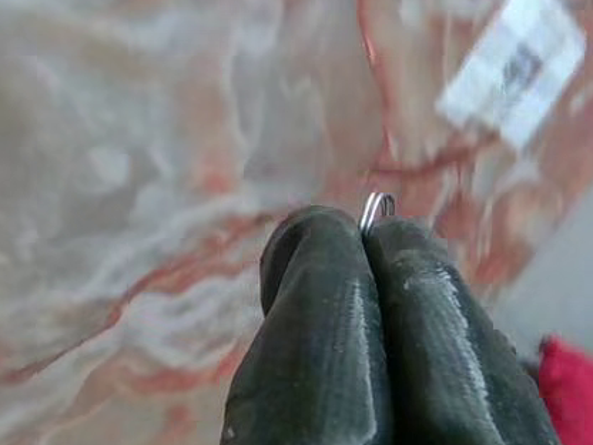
distance from camera to pixel (x=578, y=208) (centimetres): 58.0
pixel (x=388, y=70) observed depth (centimetres): 36.2
farther one between pixel (x=513, y=14) and pixel (x=442, y=311): pixel (x=513, y=14)
distance from camera to pixel (x=2, y=310) (centimetres): 33.7
